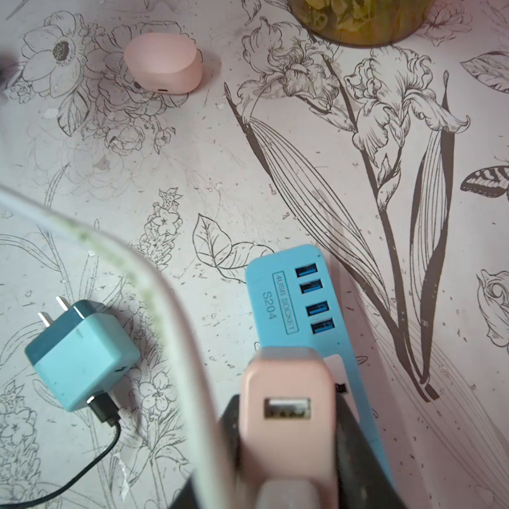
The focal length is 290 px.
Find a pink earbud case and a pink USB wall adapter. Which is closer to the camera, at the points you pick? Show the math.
Pink earbud case: at (164, 64), depth ≈ 22.7 cm
Pink USB wall adapter: at (285, 384), depth ≈ 7.6 cm
Comparison: 7.6 < 22.7
Answer: pink USB wall adapter
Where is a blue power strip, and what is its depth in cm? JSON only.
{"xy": [274, 304], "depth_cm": 16.4}
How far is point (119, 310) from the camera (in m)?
0.195
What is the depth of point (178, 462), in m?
0.169
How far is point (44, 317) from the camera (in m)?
0.183
